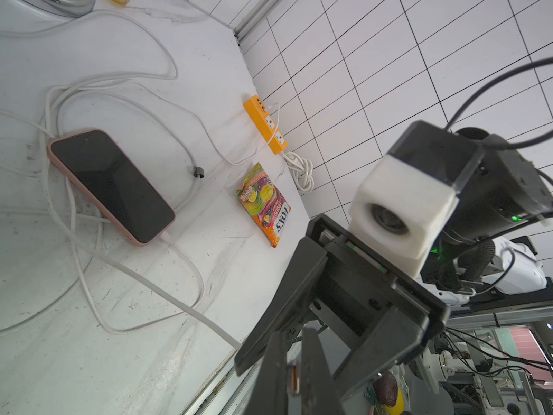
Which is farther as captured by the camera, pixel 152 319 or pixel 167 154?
pixel 167 154

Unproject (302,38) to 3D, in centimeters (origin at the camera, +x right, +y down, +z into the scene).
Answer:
(7.7, -46.4, 68.0)

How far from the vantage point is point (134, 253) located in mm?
314

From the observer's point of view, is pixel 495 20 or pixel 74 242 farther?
pixel 495 20

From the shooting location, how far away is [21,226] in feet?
0.784

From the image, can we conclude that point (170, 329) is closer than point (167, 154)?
Yes

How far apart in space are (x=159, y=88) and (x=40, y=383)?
414 mm

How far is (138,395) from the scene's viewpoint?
0.883ft

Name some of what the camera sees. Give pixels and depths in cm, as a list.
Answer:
- pale pink case (111, 185): 30.3 cm

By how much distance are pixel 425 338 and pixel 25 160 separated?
0.392 m

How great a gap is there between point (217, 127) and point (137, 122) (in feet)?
0.605

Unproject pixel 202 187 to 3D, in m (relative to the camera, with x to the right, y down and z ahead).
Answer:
(-0.137, -0.034, 0.439)

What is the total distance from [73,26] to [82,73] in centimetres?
7.1

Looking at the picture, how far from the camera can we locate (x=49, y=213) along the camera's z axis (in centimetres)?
25.9

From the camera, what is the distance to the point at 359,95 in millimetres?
638

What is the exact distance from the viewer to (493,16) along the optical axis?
494mm

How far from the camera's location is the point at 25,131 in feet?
0.870

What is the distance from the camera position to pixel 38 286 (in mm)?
235
